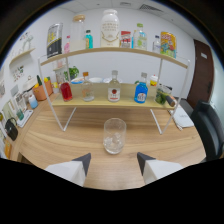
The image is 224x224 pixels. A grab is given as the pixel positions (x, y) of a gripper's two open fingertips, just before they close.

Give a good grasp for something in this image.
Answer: [[101, 131], [128, 132]]

